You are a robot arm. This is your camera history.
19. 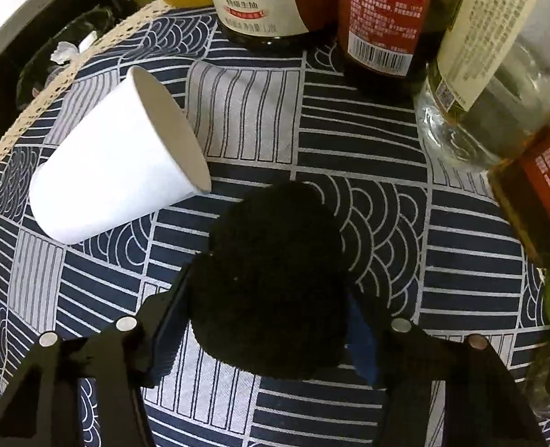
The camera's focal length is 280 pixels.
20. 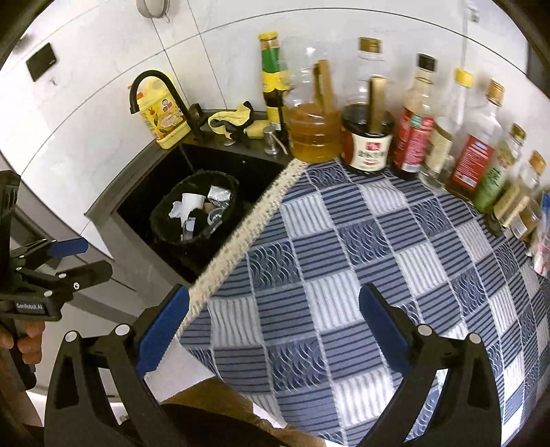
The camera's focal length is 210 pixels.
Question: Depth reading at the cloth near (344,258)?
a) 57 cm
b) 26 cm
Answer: b

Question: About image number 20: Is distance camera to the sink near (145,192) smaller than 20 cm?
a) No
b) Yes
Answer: a

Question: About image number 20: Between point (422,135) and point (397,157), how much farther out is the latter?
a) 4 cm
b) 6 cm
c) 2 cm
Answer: b

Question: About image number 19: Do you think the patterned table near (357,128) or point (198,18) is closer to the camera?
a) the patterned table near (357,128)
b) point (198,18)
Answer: a

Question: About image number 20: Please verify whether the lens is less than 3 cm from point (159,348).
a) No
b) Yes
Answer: a

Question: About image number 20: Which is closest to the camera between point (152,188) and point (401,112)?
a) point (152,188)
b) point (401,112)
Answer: b

